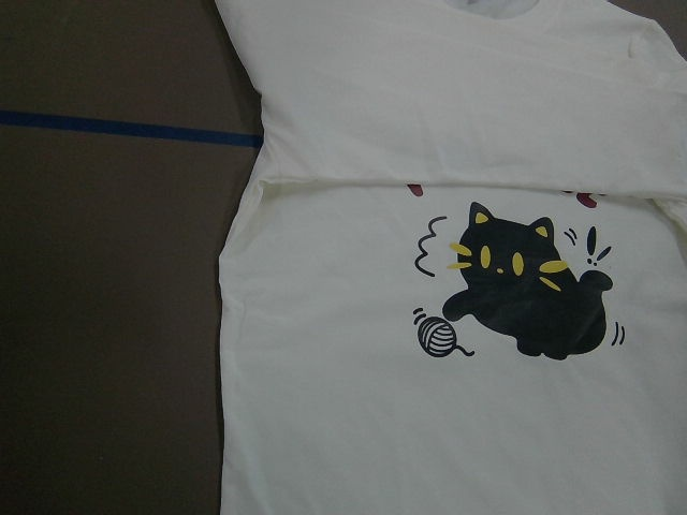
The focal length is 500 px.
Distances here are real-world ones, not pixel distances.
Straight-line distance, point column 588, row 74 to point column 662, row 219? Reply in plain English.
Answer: They're about 159mm apart.
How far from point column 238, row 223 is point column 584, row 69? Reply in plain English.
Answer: Just about 381mm.
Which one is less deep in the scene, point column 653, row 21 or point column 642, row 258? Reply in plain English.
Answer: Point column 642, row 258, I think.
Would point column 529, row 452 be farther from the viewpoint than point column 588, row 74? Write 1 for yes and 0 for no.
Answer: 0
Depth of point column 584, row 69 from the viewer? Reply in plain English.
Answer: It's about 495mm away.
